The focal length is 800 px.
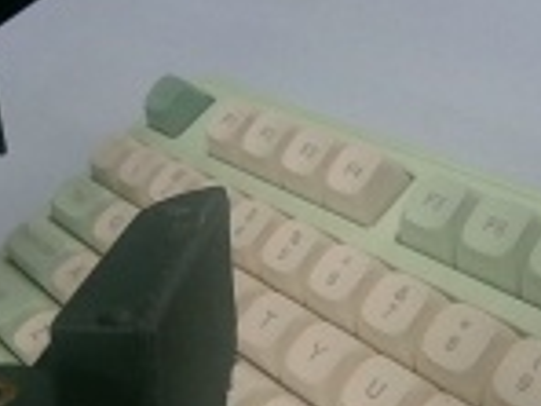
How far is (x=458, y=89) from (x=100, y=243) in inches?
5.25

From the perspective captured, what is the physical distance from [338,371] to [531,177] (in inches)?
3.92

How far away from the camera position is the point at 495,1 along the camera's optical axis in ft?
1.021

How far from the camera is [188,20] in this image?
1.319 feet

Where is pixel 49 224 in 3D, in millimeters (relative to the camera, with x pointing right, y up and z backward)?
(-69, -7, -266)

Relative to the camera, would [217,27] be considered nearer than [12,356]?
No

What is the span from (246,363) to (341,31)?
0.190 m

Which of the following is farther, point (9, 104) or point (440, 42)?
point (9, 104)

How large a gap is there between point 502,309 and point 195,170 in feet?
0.363

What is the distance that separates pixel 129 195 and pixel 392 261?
3.91 inches

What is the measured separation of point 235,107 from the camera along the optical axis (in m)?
0.255

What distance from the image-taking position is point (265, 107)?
0.842 feet

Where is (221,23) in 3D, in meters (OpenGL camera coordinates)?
(-0.022, 0.084, -0.387)

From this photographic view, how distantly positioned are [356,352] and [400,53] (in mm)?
168

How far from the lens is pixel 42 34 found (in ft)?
1.489

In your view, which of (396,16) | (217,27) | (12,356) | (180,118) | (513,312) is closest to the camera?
(513,312)

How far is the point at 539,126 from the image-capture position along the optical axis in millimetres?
251

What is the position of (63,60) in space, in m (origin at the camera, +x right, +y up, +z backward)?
(-0.102, 0.071, -0.421)

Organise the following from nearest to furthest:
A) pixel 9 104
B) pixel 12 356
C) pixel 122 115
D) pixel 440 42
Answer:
pixel 12 356 → pixel 440 42 → pixel 122 115 → pixel 9 104

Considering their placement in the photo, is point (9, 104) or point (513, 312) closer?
point (513, 312)

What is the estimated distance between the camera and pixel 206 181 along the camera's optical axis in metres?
0.240

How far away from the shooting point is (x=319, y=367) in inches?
6.96

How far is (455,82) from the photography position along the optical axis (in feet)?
0.932
